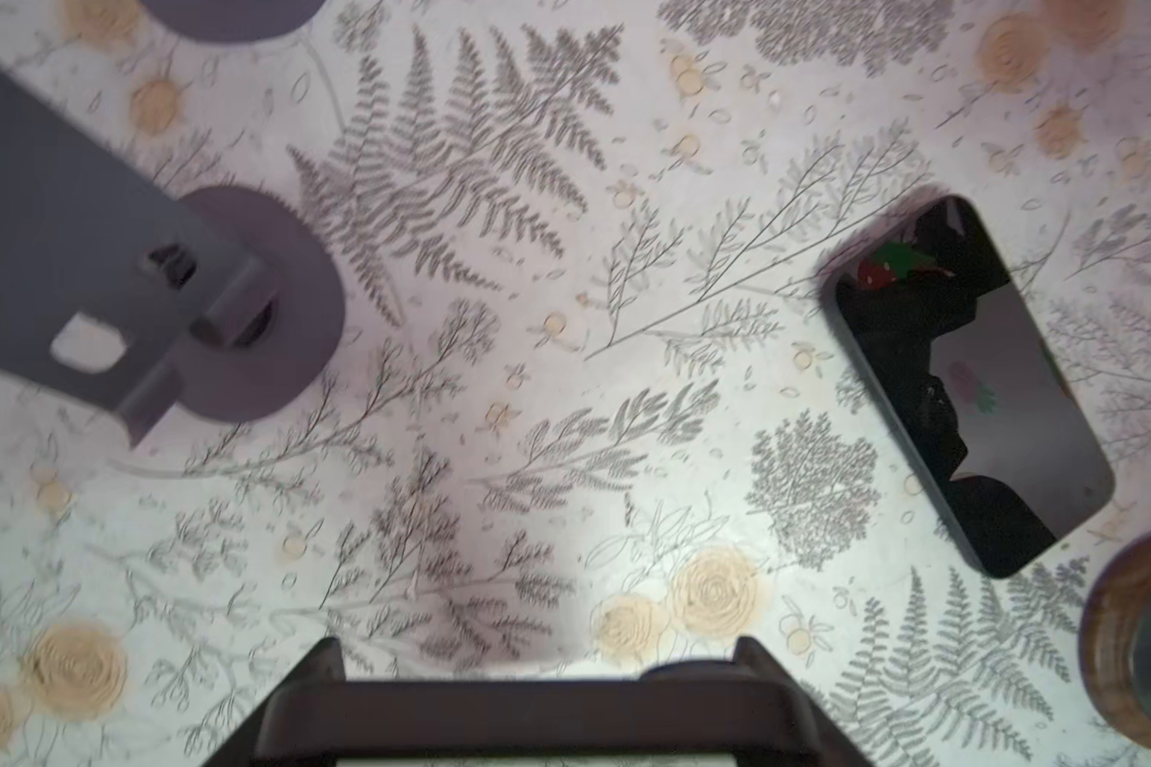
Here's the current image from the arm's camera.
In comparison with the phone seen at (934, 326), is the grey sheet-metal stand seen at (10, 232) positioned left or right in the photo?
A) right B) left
B

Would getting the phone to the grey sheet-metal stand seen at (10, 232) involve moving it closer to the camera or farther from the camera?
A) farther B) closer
B

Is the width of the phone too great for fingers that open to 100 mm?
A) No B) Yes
A

